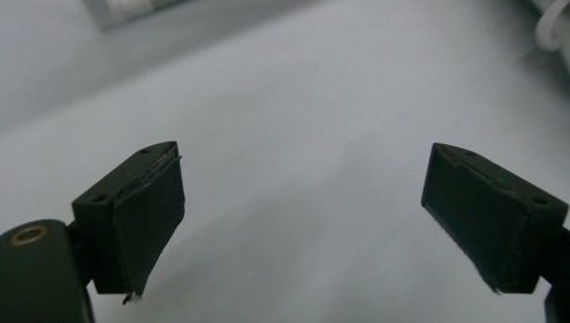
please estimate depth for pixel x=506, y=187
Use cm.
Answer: Approximately 6.7 centimetres.
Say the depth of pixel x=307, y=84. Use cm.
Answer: Approximately 17.2 centimetres.
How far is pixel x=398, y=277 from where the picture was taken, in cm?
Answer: Approximately 13.1 centimetres.
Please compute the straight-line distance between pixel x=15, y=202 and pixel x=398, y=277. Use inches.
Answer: Approximately 7.0 inches.
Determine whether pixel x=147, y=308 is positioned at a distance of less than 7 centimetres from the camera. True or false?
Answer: False.
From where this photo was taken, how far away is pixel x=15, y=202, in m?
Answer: Approximately 0.133 metres.
